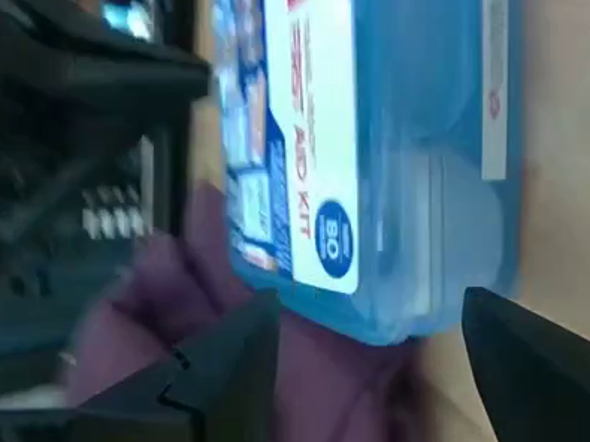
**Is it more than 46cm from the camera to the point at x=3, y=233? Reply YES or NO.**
NO

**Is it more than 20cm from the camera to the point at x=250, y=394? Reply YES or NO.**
NO

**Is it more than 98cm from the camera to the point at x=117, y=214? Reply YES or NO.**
NO

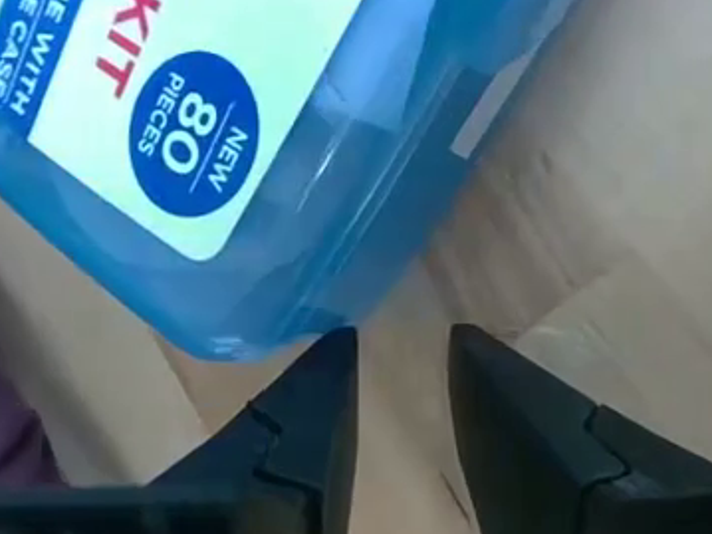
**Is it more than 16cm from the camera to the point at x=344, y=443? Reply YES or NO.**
NO

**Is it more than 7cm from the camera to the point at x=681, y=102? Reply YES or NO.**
YES

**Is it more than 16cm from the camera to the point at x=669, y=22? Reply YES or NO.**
NO

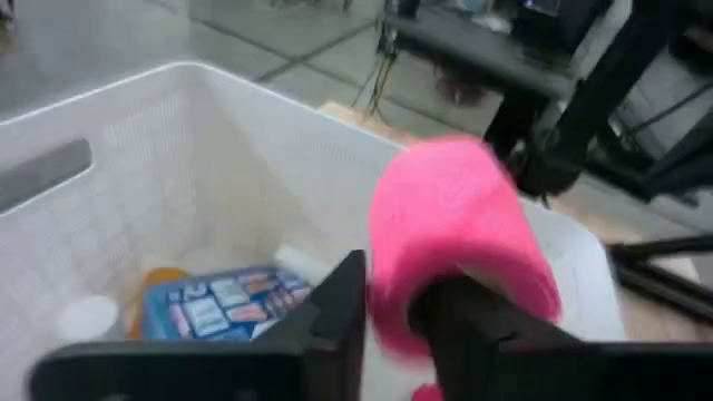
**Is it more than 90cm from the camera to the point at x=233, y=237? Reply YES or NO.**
NO

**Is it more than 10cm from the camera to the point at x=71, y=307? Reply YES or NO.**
YES

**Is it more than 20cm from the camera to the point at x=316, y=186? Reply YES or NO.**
YES

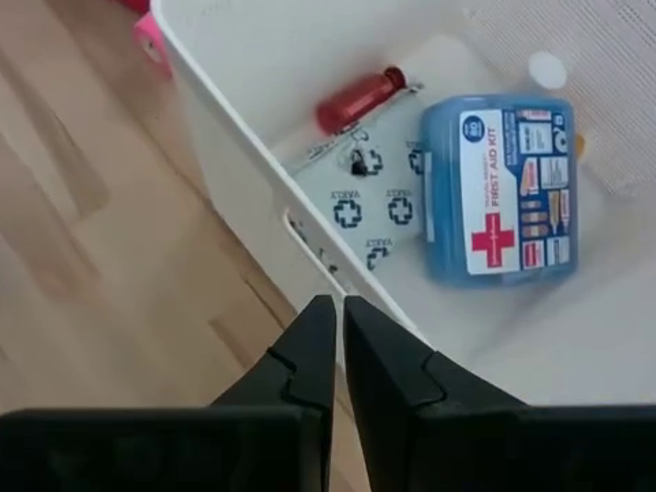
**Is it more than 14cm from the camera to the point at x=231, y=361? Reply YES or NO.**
YES

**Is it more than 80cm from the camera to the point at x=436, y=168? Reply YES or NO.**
NO

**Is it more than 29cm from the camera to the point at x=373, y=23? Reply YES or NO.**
YES

